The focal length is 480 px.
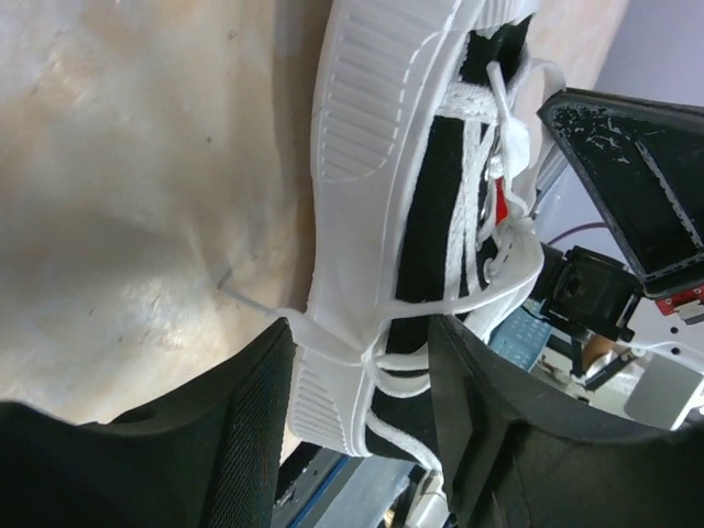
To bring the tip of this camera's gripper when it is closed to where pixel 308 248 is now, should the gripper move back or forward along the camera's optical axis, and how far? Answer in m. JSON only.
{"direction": "forward", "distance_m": 0.044}

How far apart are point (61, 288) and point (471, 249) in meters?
0.107

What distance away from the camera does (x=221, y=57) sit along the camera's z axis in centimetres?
11.5

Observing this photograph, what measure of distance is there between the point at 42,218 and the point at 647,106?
196mm

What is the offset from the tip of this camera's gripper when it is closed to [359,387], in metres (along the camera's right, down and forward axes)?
(-0.002, 0.027, 0.029)

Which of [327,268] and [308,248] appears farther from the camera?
[308,248]

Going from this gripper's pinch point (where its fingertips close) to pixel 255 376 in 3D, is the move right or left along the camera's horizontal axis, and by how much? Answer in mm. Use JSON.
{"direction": "left", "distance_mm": 24}

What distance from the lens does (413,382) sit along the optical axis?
6.23 inches

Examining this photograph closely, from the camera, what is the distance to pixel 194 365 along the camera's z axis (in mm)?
166

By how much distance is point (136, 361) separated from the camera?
0.464 feet

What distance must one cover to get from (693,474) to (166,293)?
13.1cm

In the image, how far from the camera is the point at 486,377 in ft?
0.309

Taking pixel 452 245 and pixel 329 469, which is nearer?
pixel 452 245

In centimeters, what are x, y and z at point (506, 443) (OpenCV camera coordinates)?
(2.0, 2.4, 6.2)

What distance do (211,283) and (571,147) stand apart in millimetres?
147

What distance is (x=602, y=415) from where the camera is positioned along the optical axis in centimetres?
7.1

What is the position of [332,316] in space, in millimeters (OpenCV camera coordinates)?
(-7, 18, 166)

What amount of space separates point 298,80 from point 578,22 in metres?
0.342

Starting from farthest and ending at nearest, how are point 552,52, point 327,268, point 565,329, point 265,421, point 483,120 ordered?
1. point 565,329
2. point 552,52
3. point 327,268
4. point 483,120
5. point 265,421

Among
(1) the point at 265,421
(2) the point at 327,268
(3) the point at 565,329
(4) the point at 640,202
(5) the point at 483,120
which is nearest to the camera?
(1) the point at 265,421

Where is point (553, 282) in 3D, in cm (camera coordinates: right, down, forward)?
(21.2, 1.9, 49.1)

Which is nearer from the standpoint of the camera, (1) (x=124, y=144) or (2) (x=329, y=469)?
(1) (x=124, y=144)

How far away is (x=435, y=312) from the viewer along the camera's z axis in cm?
14.1

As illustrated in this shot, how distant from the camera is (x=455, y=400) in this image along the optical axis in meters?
0.097

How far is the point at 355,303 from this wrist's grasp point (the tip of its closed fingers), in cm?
1.0

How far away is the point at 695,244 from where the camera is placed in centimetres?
17.5

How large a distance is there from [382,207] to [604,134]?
107mm
